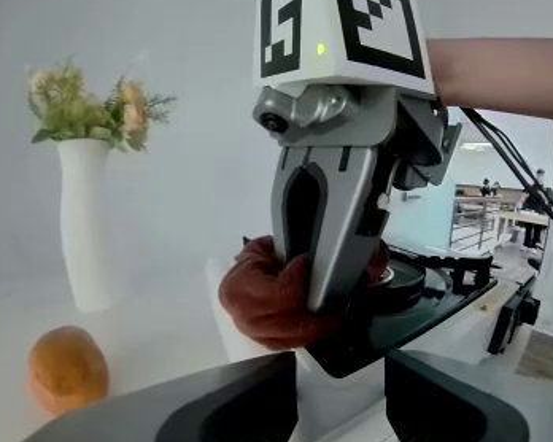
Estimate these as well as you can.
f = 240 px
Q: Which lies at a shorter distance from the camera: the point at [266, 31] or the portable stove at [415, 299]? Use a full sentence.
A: Measured from the camera, the closer of the point at [266, 31] and the portable stove at [415, 299] is the point at [266, 31].
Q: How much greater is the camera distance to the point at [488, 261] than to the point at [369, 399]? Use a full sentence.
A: Compared with the point at [369, 399], the point at [488, 261] is farther from the lens by 7.9 cm.
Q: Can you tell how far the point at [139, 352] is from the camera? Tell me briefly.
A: The point at [139, 352] is at a depth of 24.1 cm.
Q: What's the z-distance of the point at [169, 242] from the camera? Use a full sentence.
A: From where the picture was taken, the point at [169, 242] is about 47.7 cm away.
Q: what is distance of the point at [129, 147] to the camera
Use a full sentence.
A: As far as I can tell, the point at [129, 147] is 40.2 cm from the camera.
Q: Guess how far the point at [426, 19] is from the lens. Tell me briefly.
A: The depth of the point at [426, 19] is 140.8 cm.
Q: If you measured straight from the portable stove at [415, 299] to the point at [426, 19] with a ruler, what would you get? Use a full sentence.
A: In the real scene, the portable stove at [415, 299] and the point at [426, 19] are separated by 239.5 cm, point to point.
